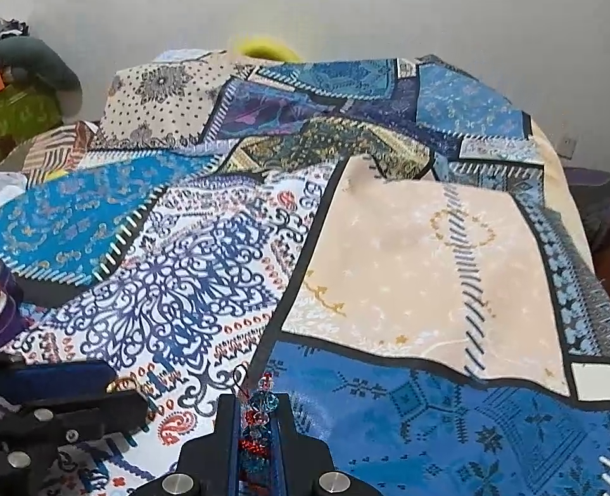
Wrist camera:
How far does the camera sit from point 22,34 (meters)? Roughly 1.213 m from the viewpoint.
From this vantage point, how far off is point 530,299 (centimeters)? It's roughly 21.9 cm from the lens.
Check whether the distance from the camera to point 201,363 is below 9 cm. No
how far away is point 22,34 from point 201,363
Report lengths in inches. Close to 73.8 in.
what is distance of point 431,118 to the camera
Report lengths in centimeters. Its depth is about 60.2 cm.
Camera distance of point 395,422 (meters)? It's roughly 0.147 m from the lens.
